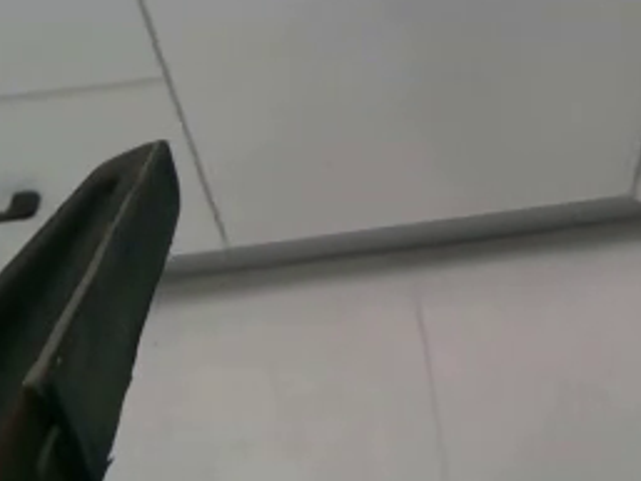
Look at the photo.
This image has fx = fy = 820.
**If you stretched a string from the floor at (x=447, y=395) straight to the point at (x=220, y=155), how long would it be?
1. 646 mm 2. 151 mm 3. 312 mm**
3.

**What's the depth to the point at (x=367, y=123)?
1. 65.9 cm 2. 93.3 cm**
1.

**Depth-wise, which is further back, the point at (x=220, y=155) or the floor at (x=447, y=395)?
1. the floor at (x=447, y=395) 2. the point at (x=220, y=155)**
1.

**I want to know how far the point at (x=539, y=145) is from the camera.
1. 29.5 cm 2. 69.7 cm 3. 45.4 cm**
2.

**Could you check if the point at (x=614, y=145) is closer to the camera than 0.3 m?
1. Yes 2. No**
2.

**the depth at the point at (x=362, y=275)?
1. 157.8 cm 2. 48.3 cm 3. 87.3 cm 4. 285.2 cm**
3.

